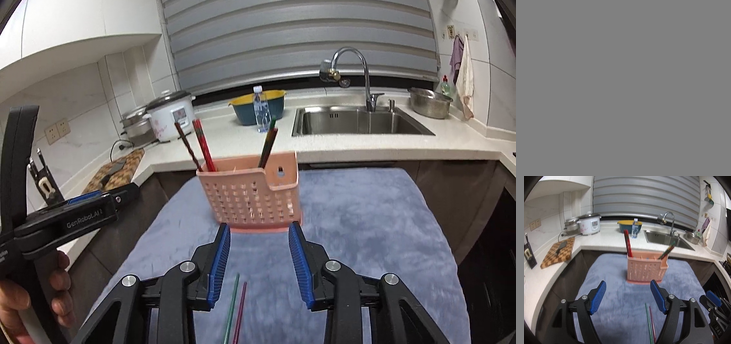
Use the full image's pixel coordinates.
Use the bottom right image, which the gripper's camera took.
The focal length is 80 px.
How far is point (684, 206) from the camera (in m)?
0.751
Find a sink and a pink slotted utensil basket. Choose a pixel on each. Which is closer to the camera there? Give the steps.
Sink: at (666, 239), depth ≈ 98.4 cm
Pink slotted utensil basket: at (644, 270), depth ≈ 32.7 cm
Compare the depths: 32.7 < 98.4
Closer: pink slotted utensil basket
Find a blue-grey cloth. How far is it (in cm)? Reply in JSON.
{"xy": [608, 269], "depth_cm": 45.5}
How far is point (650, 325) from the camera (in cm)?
20.8
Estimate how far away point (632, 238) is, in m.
0.717
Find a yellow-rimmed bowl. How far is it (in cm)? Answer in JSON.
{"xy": [629, 225], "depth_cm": 72.3}
